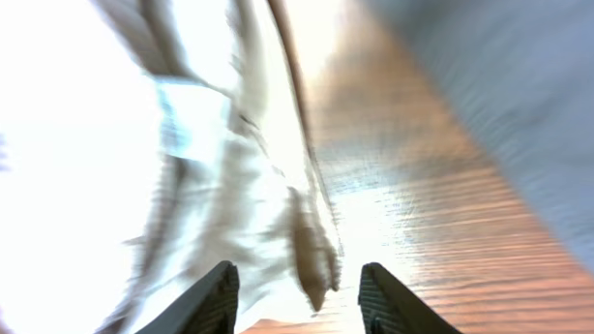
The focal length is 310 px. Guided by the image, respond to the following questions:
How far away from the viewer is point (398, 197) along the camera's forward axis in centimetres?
19.2

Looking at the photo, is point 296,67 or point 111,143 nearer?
point 296,67

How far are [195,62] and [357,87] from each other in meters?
0.091

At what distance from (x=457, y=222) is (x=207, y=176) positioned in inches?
6.27

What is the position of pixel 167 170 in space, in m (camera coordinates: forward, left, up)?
(0.209, 0.086, -0.003)

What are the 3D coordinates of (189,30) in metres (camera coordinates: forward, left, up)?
(0.168, 0.058, 0.074)

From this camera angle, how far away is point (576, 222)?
6.66 inches

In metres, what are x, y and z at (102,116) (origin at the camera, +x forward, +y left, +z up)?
(0.201, 0.126, 0.033)

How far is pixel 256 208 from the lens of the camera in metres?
0.211

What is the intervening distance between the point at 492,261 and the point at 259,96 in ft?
0.584

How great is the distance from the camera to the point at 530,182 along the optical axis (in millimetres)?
165

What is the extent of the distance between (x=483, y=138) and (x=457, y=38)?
0.053 m

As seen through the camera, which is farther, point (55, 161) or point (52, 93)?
point (55, 161)

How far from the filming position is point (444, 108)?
0.536 feet

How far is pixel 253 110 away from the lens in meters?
0.180

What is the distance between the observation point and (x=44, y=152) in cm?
22.4

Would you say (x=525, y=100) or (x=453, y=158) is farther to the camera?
(x=453, y=158)

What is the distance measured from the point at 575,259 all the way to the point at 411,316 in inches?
7.34

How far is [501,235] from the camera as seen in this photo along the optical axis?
189 millimetres

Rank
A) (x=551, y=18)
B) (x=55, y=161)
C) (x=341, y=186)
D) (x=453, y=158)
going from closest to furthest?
(x=551, y=18) → (x=453, y=158) → (x=341, y=186) → (x=55, y=161)

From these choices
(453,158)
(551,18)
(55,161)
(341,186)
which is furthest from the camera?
(55,161)

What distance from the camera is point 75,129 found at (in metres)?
0.210

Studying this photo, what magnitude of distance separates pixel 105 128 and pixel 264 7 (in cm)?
13.1
